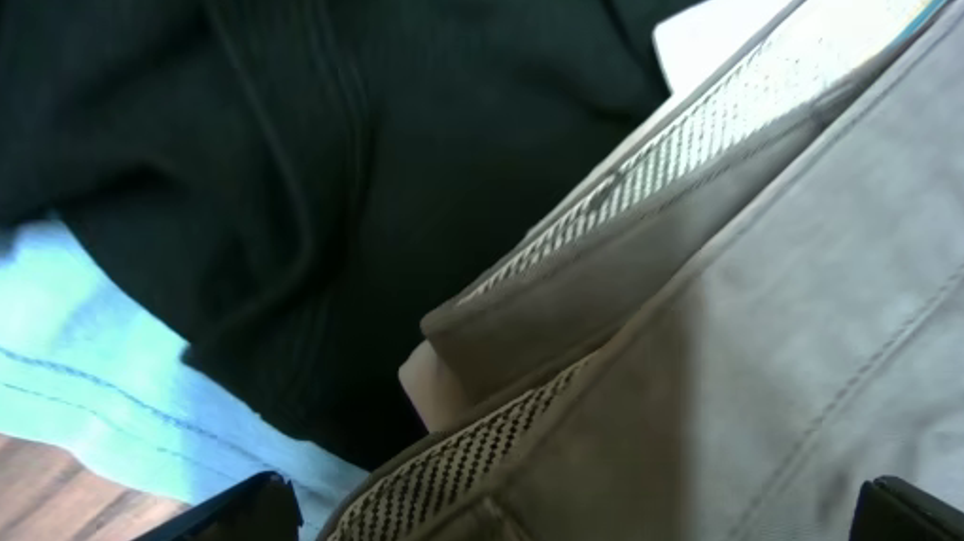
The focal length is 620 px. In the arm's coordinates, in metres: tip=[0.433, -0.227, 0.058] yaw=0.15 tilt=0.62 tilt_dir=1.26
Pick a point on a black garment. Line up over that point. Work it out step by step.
Black garment: at (301, 120)
Spot straight below the gripper: (573, 510)
Error right in the picture: about -0.046 m
Error up in the picture: about 0.067 m
Picture right, in the arm's axes = (cos(yaw), sin(yaw)) = (cos(0.15), sin(0.15)) = (0.989, 0.149)
Picture up, in the arm's axes = (-sin(yaw), cos(yaw)) = (-0.149, 0.989)
Move = error right * picture right + error up * picture up = -0.046 * (0.989, 0.149) + 0.067 * (-0.149, 0.989) = (-0.055, 0.059) m
Goal = tip + move = (0.433, -0.227) + (-0.055, 0.059) = (0.378, -0.168) m
Length of the move = sqrt((-0.055)^2 + 0.059^2) = 0.081 m
Lined up before moving (within 0.02 m)? 0.081 >= 0.02, so no
